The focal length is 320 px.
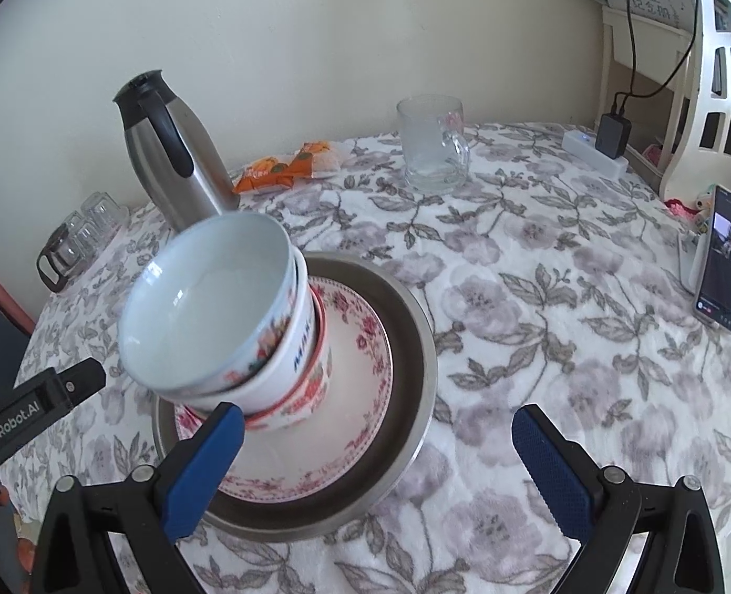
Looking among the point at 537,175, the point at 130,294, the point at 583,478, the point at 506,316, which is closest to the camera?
the point at 583,478

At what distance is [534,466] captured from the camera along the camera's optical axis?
0.083 meters

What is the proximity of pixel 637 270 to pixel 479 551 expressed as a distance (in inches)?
12.82

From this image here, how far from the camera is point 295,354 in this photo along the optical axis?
0.522 ft

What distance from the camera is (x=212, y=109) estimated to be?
50.6 cm

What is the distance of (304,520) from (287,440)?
6.7 cm

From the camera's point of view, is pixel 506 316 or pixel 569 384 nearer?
pixel 569 384

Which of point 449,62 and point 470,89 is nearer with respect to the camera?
point 449,62

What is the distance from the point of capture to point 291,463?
199 mm

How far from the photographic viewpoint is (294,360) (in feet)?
0.523

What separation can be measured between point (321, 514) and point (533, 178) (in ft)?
1.500

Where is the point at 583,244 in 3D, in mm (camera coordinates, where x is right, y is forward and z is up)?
(246, 303, 62)

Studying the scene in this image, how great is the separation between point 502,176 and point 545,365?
0.271 m

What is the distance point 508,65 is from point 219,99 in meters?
0.553

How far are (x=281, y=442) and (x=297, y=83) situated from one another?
57.5 cm

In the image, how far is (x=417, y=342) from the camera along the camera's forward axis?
21.0cm

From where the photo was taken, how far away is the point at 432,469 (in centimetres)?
20.9

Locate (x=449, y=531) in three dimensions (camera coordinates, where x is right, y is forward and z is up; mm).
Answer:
(58, 178, -164)

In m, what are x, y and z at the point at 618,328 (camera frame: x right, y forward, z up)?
(0.240, 0.237, -0.027)

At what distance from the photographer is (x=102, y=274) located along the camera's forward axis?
19.34 inches

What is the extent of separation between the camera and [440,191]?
394 millimetres

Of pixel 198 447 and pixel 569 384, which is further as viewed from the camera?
pixel 569 384

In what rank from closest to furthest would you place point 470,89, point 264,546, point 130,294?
point 130,294 → point 264,546 → point 470,89
